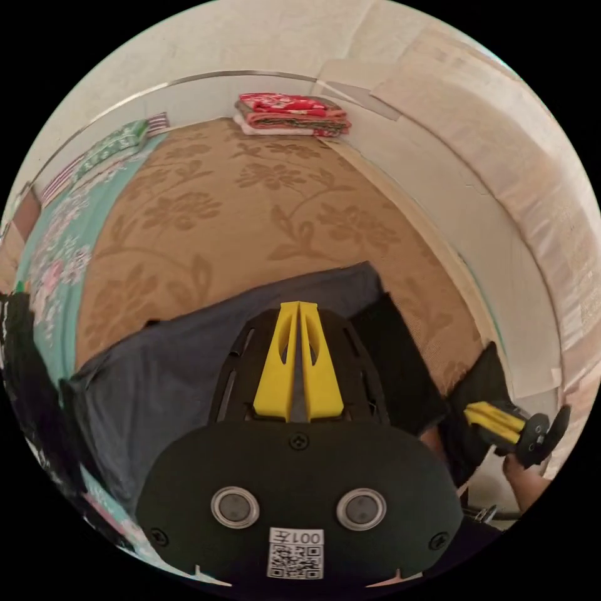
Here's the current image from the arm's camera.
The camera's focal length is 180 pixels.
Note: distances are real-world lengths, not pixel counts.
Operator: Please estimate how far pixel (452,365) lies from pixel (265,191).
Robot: 23.1 inches or so.
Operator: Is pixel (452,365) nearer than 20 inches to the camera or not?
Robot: yes
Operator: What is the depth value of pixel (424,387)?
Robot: 9.4 inches.
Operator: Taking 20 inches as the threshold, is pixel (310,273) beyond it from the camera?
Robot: no
